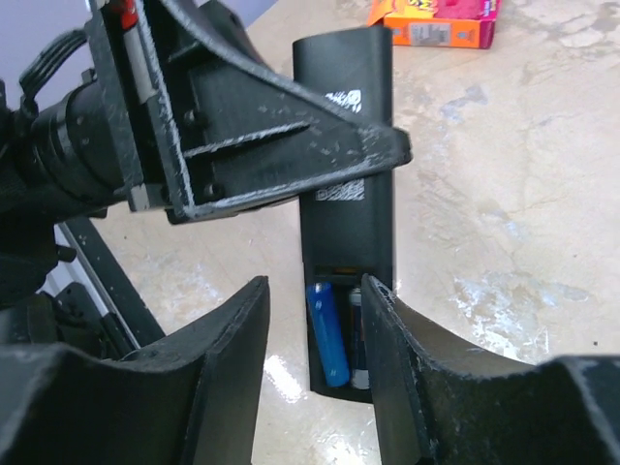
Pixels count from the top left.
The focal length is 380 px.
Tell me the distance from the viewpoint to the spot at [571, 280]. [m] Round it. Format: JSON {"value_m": 0.35}
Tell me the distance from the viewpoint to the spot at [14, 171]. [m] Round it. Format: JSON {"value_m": 0.18}
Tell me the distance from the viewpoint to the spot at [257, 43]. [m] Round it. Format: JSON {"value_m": 0.57}
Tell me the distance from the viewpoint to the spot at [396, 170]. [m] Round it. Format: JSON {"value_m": 0.43}
